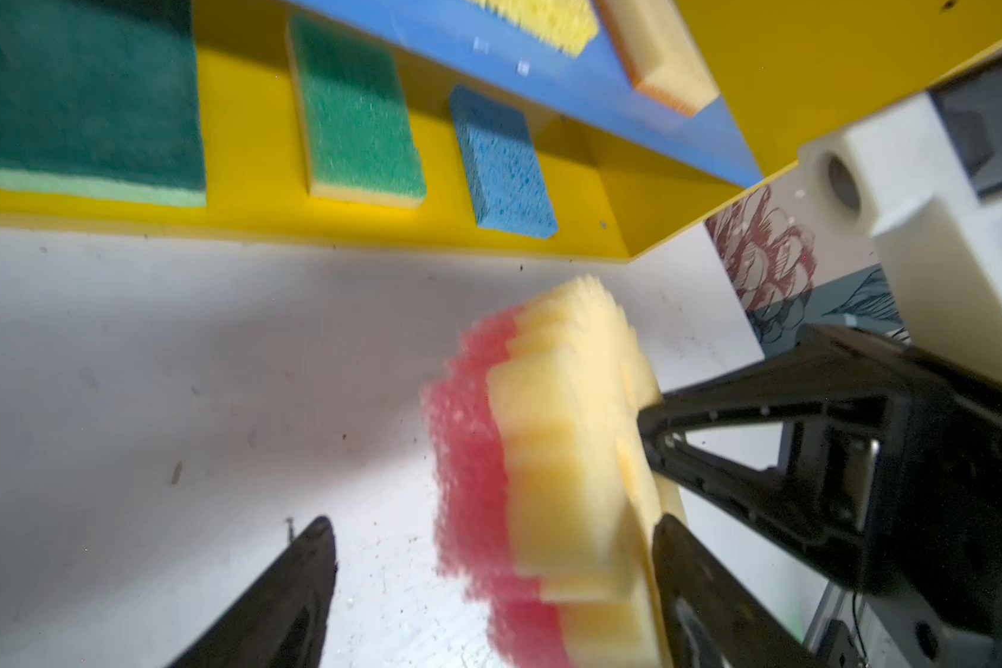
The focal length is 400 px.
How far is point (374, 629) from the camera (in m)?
0.183
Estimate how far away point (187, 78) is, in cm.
19.2
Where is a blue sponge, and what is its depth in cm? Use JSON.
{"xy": [499, 156], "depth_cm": 32.7}
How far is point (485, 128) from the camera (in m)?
0.329
